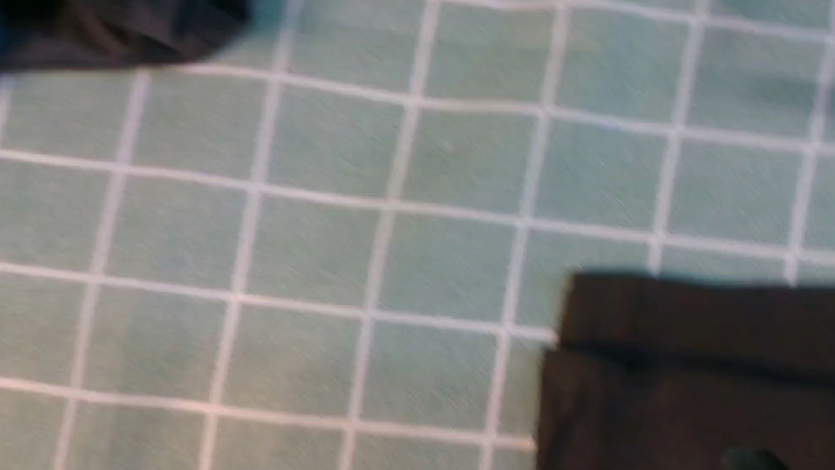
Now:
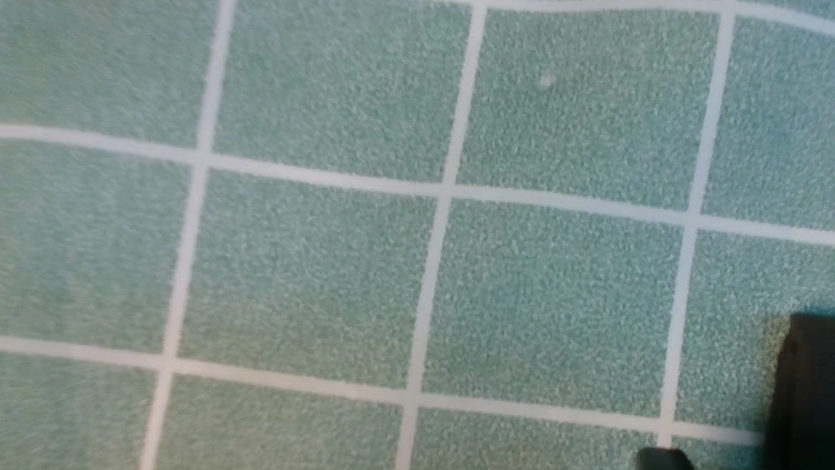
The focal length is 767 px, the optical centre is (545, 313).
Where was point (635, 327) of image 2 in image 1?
[492, 278]
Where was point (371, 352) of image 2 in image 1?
[348, 291]
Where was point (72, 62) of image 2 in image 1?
[185, 132]
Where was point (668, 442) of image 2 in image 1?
[507, 336]
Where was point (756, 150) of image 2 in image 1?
[558, 183]
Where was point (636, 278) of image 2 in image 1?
[492, 252]
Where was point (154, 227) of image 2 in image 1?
[230, 223]
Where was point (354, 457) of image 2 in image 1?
[338, 347]
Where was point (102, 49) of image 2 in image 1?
[202, 126]
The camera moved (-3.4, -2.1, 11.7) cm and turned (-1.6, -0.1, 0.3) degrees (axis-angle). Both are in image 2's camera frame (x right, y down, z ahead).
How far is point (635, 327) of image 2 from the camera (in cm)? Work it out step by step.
Same point in image 1: (492, 278)
Lens distortion: small
Corrected for the turn = (492, 278) rotated by (1.6, 0.1, -0.3) degrees = (493, 257)
Parallax in x = 493 - 635 = -142 px
Pixels from centre = 493 - 545 = -52 px
Depth = (focal length * move right - pixels from centre * move ahead) / parallax = (767 * (-3.4) - (-52) * 11.7) / (-142) = (-2607.8 - (-608.4)) / (-142) = -1999.4 / (-142) = 14.1 cm
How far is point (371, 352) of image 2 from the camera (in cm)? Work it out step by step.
Same point in image 1: (348, 291)
Lens distortion: small
Corrected for the turn = (348, 291) rotated by (1.6, 0.1, -0.3) degrees = (349, 271)
Parallax in y = 271 - 352 = -81 px
Pixels from centre = 271 - 313 = -42 px
Depth = (focal length * move down - pixels from centre * move ahead) / parallax = (767 * (-2.1) - (-42) * 11.7) / (-81) = (-1610.7 - (-491.4)) / (-81) = -1119.3 / (-81) = 13.8 cm
